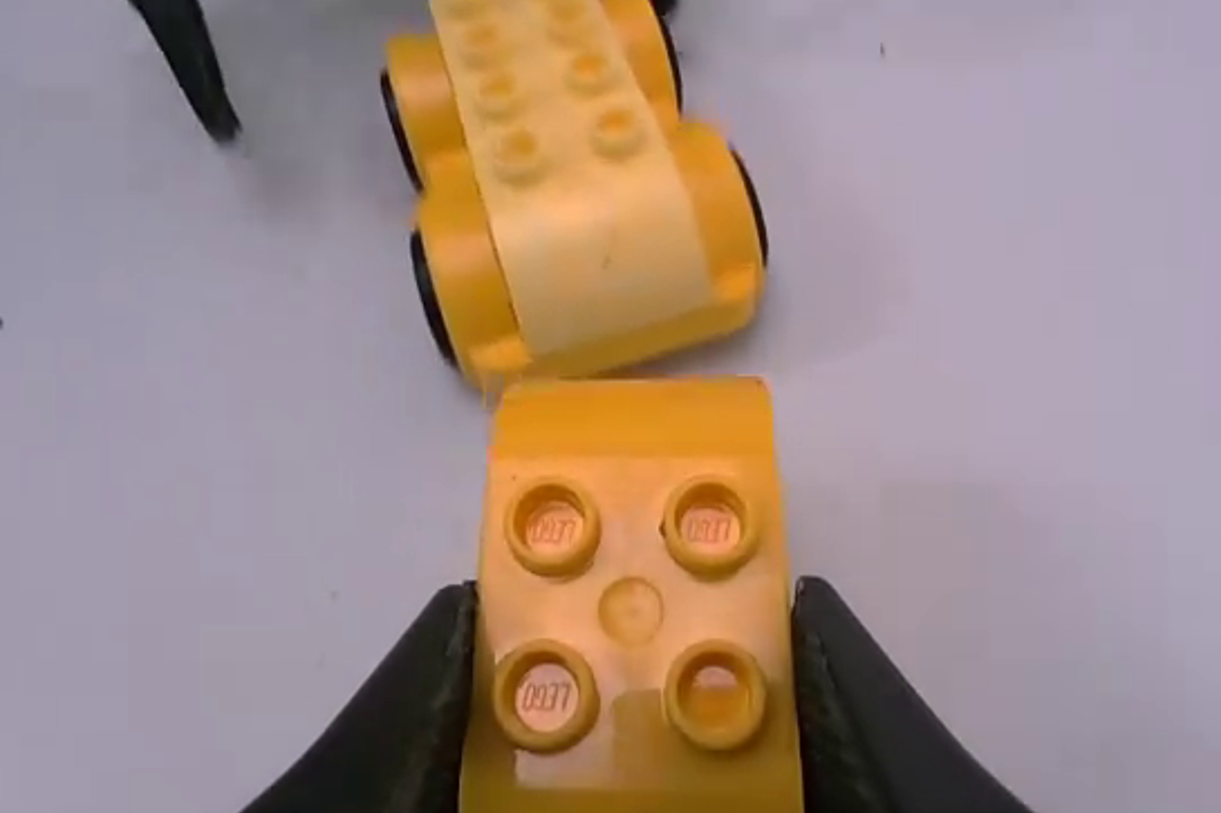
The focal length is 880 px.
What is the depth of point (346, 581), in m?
0.144
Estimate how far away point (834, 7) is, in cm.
22.1
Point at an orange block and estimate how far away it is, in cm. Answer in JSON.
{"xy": [630, 440], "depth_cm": 9.7}
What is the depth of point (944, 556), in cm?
13.7
